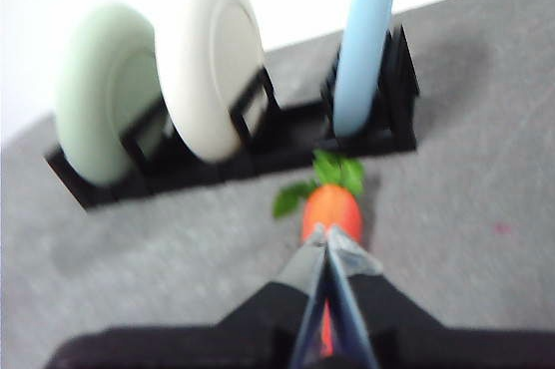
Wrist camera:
What is the forward (approach-axis) distance from the jaw tips to the carrot seen at <332, 210> in centimetres? Just the number.
=> 16.5
Tell me the sideways offset of the carrot seen at <332, 210> relative to the end effector. In centimetres, please. Just the number. Use signs: + is right.
=> 0.4
